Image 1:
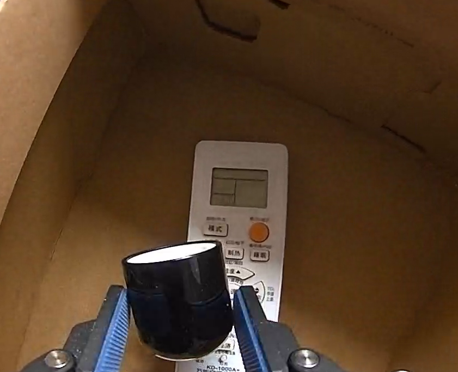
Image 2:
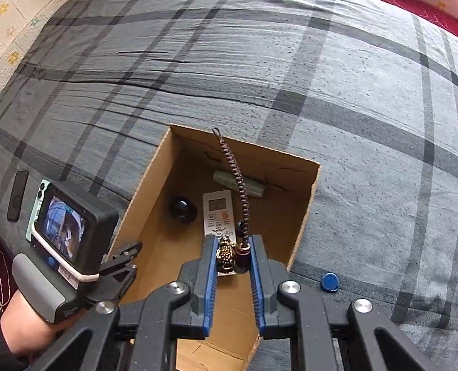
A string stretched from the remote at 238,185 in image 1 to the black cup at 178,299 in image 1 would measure 7.2 centimetres.
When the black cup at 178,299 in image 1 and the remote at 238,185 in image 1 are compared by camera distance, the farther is the remote.
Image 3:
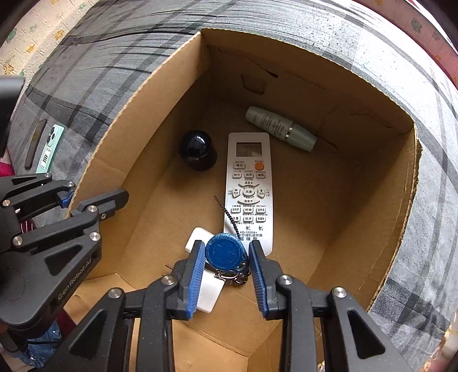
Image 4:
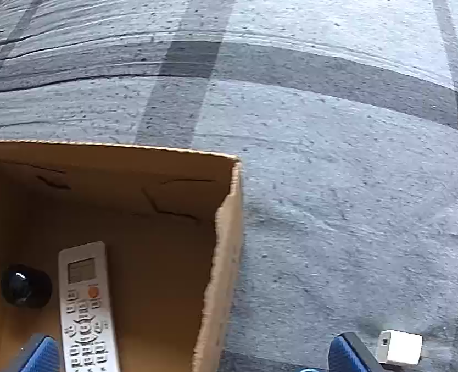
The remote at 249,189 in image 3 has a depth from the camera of 18.0 centimetres.
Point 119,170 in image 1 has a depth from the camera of 18.3 centimetres.
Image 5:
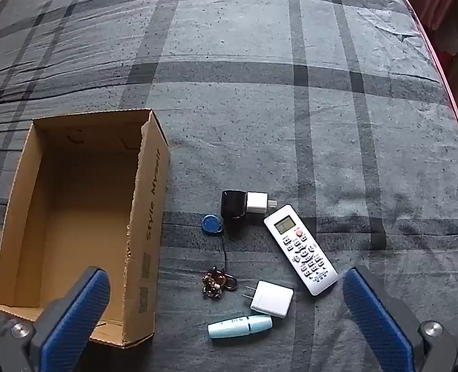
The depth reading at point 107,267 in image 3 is 17.5 centimetres.
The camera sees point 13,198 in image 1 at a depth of 12.4 centimetres.
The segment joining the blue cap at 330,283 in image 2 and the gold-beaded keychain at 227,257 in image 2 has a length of 27.5 centimetres.
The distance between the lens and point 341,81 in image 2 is 42.9 centimetres.
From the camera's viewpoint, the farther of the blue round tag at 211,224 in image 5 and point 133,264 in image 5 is the blue round tag at 211,224 in image 5.
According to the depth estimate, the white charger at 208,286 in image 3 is 15.7 centimetres from the camera.
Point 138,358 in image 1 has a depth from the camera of 17.3 centimetres.
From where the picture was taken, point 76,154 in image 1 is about 16.4 centimetres away.
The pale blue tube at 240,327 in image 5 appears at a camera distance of 35.1 centimetres.
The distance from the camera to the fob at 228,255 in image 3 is 11.6 centimetres.
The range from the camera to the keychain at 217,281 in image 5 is 38.8 centimetres.
